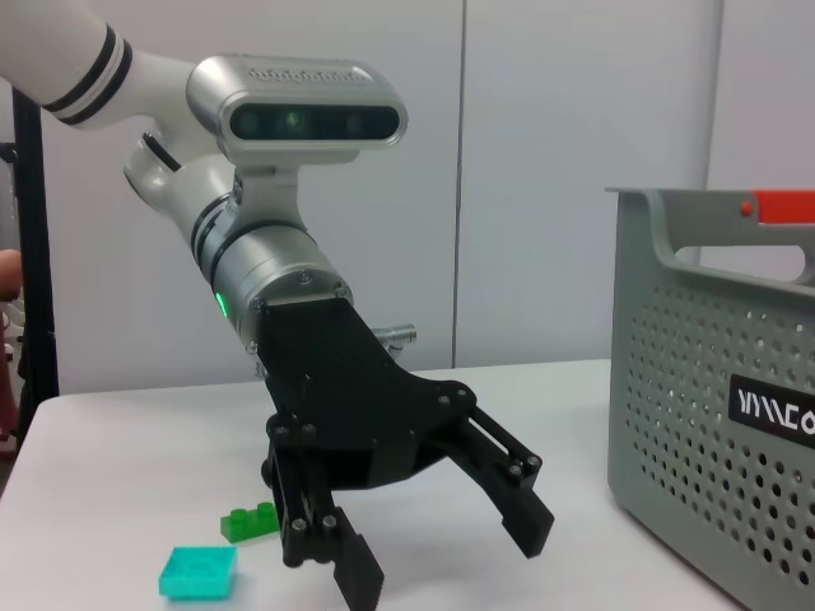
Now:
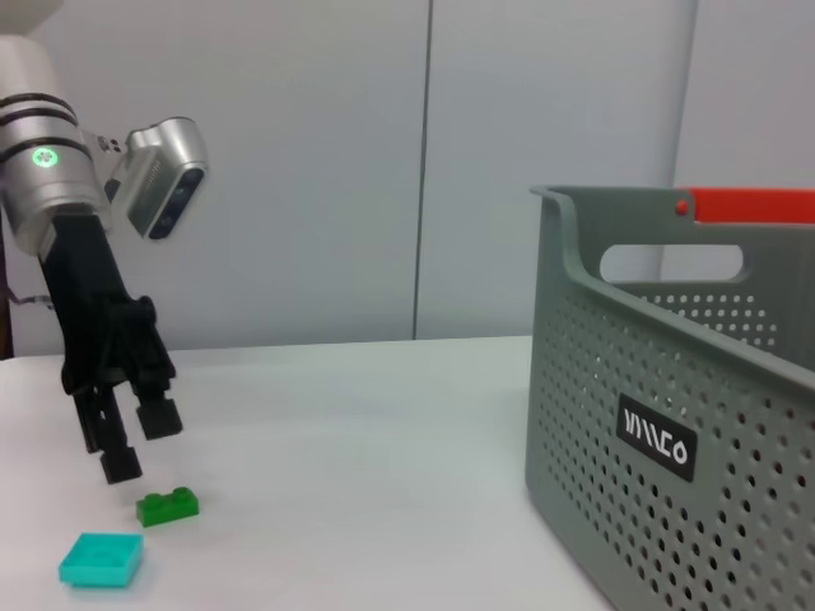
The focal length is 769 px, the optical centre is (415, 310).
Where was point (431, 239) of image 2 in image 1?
[468, 268]
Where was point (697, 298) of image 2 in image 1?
hidden
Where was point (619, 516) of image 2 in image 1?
[736, 500]
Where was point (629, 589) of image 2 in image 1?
[753, 576]
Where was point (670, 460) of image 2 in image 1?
[797, 432]
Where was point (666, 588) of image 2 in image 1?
[799, 565]
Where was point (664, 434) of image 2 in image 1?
[788, 407]
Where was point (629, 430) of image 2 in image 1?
[745, 411]
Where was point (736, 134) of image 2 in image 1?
[771, 151]
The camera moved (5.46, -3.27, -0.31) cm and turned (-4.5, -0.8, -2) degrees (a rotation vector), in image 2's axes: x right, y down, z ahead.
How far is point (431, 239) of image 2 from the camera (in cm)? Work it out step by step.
In image 1: (468, 268)
Lens distortion: small
Corrected for the turn = (468, 268) rotated by (4.5, 0.8, 2) degrees = (482, 209)
Disparity in x = 482 - 431 = 51 px
Pixels from centre = 482 - 415 = 67 px
Depth = (focal length · move right - pixels from centre · move ahead) / disparity = (769 · 5.46 - 67 · (-0.31)) / 51 = (4198.74 - (-20.77)) / 51 = 4219.51 / 51 = 82.7 cm
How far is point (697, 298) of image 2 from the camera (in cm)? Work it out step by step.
In image 1: hidden, so can't triangulate
Depth by eye ≈ 53.3 cm
